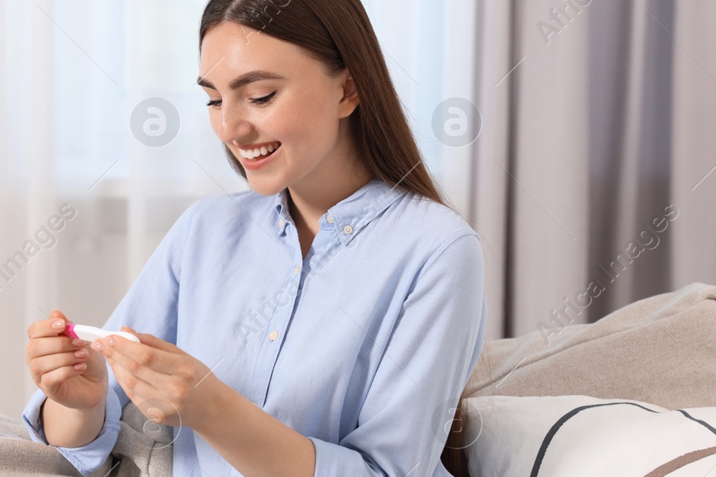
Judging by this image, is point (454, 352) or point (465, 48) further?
point (465, 48)

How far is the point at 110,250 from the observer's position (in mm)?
2093

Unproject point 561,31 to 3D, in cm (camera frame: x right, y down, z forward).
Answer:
(50, -51, 220)

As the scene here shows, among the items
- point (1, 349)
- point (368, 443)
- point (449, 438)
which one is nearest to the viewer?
point (368, 443)

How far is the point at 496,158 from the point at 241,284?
1.23m

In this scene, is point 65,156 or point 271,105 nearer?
point 271,105

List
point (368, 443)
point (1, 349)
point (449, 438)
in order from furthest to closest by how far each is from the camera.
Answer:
point (1, 349) → point (449, 438) → point (368, 443)

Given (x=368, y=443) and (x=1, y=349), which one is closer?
(x=368, y=443)

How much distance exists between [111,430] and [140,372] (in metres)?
0.29

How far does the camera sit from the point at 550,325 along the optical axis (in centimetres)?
224

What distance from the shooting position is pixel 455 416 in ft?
3.80

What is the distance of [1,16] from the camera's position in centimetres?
195

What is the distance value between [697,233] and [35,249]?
166cm

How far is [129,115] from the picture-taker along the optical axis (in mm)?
2047

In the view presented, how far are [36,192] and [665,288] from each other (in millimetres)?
1626

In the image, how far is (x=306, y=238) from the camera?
115 centimetres

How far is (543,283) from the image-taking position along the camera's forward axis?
7.35ft

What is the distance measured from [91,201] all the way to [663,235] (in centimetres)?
148

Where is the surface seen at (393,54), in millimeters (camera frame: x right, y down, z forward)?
(86, -455, 2168)

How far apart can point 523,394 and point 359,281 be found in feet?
1.16

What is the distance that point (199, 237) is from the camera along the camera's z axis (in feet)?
3.83

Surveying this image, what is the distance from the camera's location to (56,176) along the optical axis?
2.03 metres

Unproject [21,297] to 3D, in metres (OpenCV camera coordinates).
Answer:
(-0.80, 0.14, 2.02)
